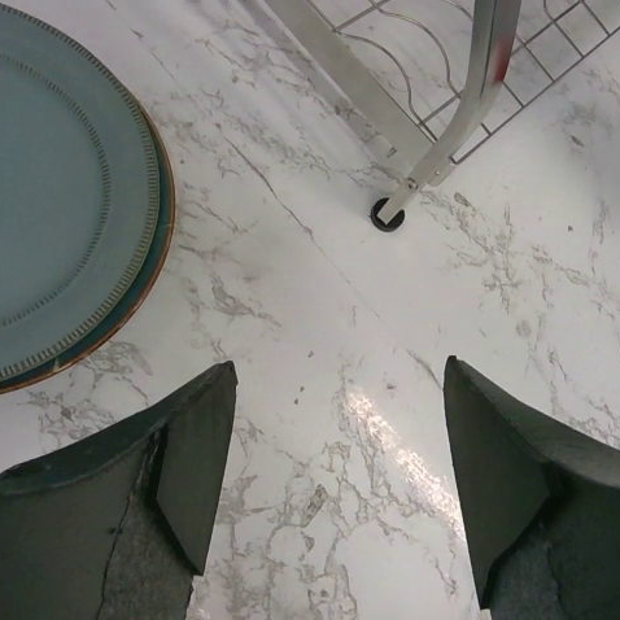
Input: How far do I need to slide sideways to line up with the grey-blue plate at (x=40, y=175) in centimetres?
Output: left by 16.9
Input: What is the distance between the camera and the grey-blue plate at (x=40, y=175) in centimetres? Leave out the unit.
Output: 28.5
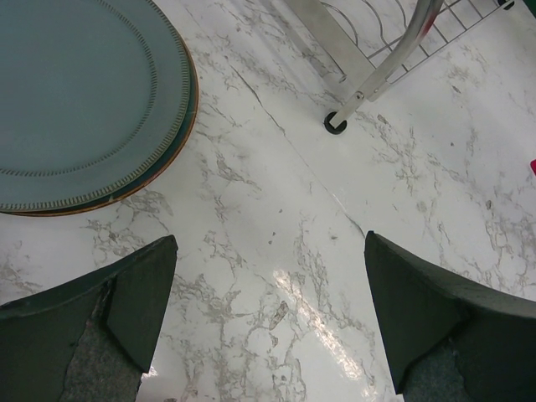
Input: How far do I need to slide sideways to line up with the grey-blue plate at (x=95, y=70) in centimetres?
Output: left by 14.5
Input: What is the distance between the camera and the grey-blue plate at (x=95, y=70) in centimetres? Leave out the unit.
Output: 26.9
